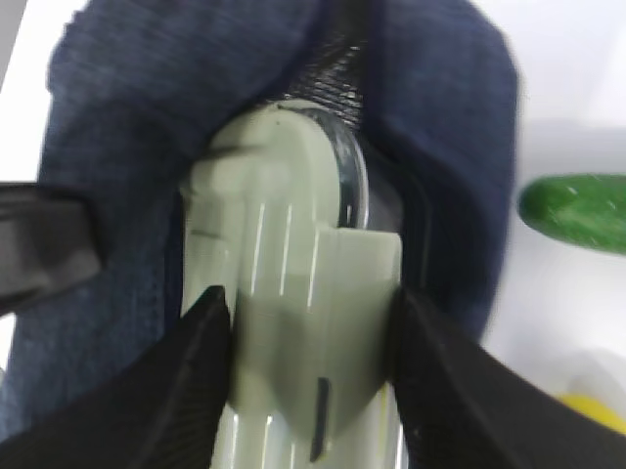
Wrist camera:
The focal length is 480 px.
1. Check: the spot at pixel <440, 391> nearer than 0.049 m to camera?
no
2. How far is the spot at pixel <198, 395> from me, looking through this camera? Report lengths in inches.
3.4 in
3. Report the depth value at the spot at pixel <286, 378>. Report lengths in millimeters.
103 mm
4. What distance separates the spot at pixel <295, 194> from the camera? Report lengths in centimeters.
10.3 cm
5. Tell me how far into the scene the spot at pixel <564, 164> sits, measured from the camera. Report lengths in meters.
0.286 m
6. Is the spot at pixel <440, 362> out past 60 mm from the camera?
yes
